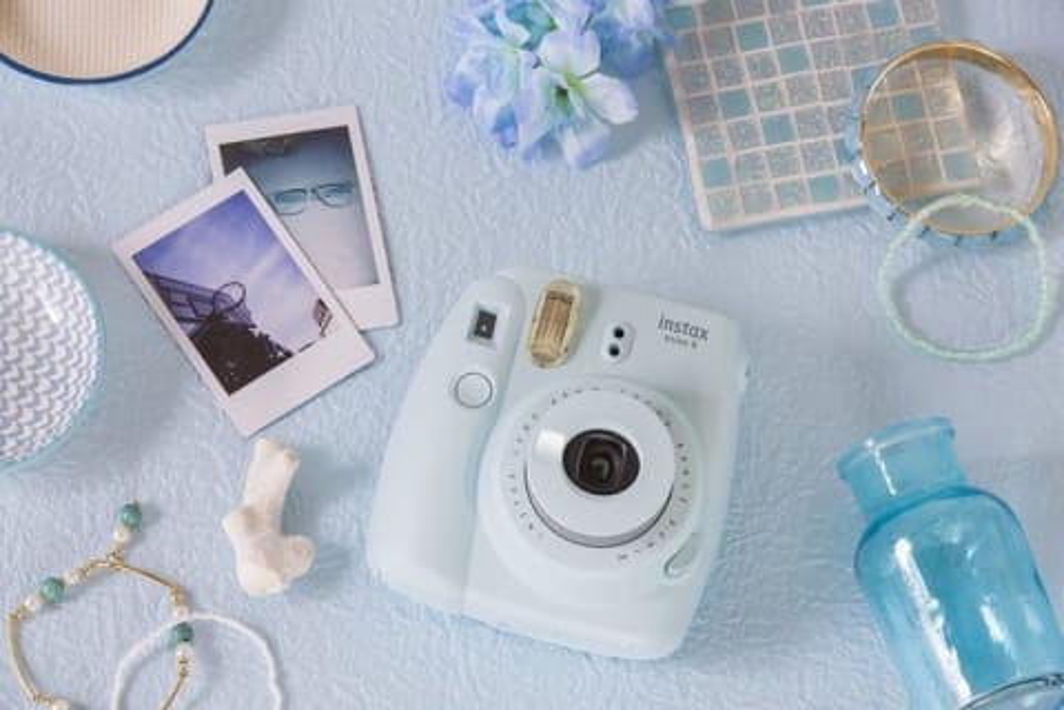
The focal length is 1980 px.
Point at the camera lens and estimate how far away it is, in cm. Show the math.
Position in the image: (601, 462)
Edges: (561, 455), (637, 471)
Size in the image = sqrt((637 - 561)^2 + (471 - 455)^2) = 78 px
True size: about 2.4 cm
Distance = focal length * true size / size in the image = 1980 * 2.4 / 78 = 60.9 cm
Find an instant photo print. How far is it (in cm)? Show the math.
Position in the image: (242, 302)
Edges: (169, 211), (318, 393)
Size in the image = sqrt((318 - 169)^2 + (393 - 211)^2) = 235 px
True size: about 8.3 cm
Distance = focal length * true size / size in the image = 1980 * 8.3 / 235 = 69.9 cm
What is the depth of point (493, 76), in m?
0.69
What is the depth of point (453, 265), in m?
0.71
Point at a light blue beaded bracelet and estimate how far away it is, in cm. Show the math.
Position in the image: (976, 353)
Edges: (887, 251), (1049, 316)
Size in the image = sqrt((1049 - 887)^2 + (316 - 251)^2) = 175 px
True size: about 6.2 cm
Distance = focal length * true size / size in the image = 1980 * 6.2 / 175 = 70.1 cm
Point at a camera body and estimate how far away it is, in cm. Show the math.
Position in the image: (564, 464)
Edges: (471, 615), (661, 300)
Size in the image = sqrt((661 - 471)^2 + (615 - 300)^2) = 368 px
True size: about 11.9 cm
Distance = focal length * true size / size in the image = 1980 * 11.9 / 368 = 64.0 cm
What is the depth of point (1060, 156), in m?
0.72
